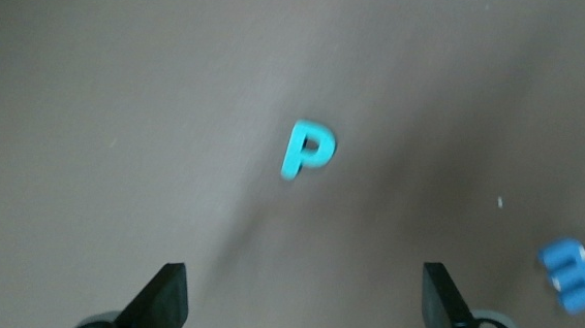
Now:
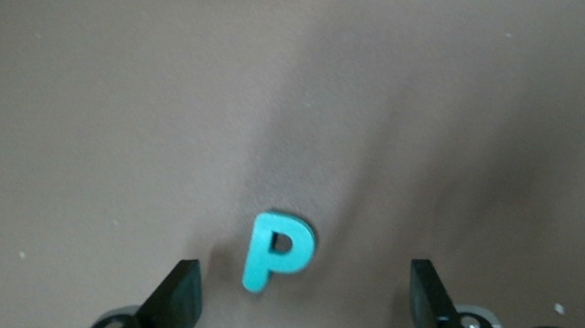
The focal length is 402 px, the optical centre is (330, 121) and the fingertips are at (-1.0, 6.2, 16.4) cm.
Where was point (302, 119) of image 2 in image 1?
[331, 56]
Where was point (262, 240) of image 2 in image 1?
[296, 142]
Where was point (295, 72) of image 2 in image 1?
[326, 21]
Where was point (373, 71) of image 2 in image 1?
[386, 24]
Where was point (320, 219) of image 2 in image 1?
[341, 129]
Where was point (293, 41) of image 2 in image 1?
out of view
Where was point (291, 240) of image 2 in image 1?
[317, 144]
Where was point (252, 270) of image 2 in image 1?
[288, 163]
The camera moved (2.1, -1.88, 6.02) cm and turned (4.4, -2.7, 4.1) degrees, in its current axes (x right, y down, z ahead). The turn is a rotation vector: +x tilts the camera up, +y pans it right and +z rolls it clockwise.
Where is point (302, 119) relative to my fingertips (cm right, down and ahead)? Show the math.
Same point in image 1: (331, 56)
Lens distortion: small
Without the rotation = (331, 56) rotated by (-4.4, 2.7, -4.1) degrees = (346, 87)
Disparity in x = 346 - 302 = 44 px
Pixels from centre = 346 - 330 = 16 px
Depth = (focal length * move right - pixels from centre * move ahead) / disparity = (402 * 2.1 - 16 * 6.02) / 44 = (844.2 - 96.32) / 44 = 747.88 / 44 = 17.0 cm
Right of the camera = (x - centre x) * depth / focal length = (302 - 330) * 17.0 / 402 = -1.2 cm
Down from the camera = (y - centre y) * depth / focal length = (119 - 121) * 17.0 / 402 = -0.1 cm
Offset = (right, down, depth) - fingertips = (-1.2, -0.1, 17.0) - (-1.0, 6.2, 16.4) = (-0.2, -6.3, 0.6) cm
If I closed now, would that point be between the fingertips? no
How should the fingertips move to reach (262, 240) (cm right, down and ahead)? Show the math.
Same point in image 1: (296, 142)
Lens distortion: small
Without the rotation = (296, 142) rotated by (-4.4, 2.7, -4.1) degrees = (318, 175)
Disparity in y = 175 - 240 = -65 px
Pixels from centre = 175 - 121 = 54 px
Depth = (focal length * move down - pixels from centre * move ahead) / disparity = (402 * (-1.88) - 54 * 6.02) / (-65) = (-755.76 - 325.08) / (-65) = -1080.84 / (-65) = 16.6 cm
Right of the camera = (x - centre x) * depth / focal length = (262 - 330) * 16.6 / 402 = -2.8 cm
Down from the camera = (y - centre y) * depth / focal length = (240 - 121) * 16.6 / 402 = 4.9 cm
Offset = (right, down, depth) - fingertips = (-2.8, 4.9, 16.6) - (-1.0, 6.2, 16.4) = (-1.8, -1.3, 0.2) cm
If I closed now, would that point be between the fingertips? maybe
